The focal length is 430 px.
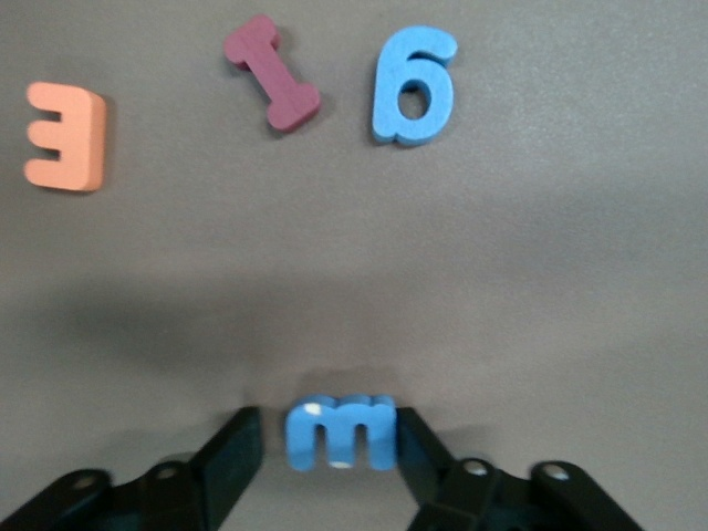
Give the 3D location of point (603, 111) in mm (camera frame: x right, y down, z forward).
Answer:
(79, -50, 135)

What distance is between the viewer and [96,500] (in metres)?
0.099

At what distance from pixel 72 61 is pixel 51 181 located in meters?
0.040

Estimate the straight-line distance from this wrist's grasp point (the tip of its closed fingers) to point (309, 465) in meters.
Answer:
0.020

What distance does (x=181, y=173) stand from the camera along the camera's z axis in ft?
0.467

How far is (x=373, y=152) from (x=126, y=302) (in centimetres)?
10.0

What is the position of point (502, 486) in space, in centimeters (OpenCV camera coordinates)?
(3.7, 5.6, 10.8)

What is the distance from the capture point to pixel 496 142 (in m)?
0.138

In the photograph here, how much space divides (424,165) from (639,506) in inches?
5.63

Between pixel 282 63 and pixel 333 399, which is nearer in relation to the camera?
pixel 282 63

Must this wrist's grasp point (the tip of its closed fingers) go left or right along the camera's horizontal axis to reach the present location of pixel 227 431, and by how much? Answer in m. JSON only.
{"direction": "left", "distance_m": 0.030}

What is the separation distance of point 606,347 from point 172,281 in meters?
0.151

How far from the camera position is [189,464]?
0.114 metres

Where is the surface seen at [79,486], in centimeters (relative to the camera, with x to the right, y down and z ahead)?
(-6.7, 5.3, 10.3)

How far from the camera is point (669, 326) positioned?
0.143 meters

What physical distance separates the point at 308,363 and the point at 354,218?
0.173 ft

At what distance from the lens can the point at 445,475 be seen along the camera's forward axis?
0.109 metres

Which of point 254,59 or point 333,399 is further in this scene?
point 333,399

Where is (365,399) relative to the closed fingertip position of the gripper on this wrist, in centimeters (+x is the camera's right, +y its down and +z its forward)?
(1.4, -1.4, -1.7)

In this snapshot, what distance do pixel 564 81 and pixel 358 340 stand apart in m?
0.107

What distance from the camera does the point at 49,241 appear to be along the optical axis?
5.79 inches

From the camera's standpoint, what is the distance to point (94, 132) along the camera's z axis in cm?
13.5

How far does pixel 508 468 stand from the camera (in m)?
0.151

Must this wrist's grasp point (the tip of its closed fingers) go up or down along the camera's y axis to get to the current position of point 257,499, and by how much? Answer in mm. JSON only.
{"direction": "down", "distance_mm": 26}
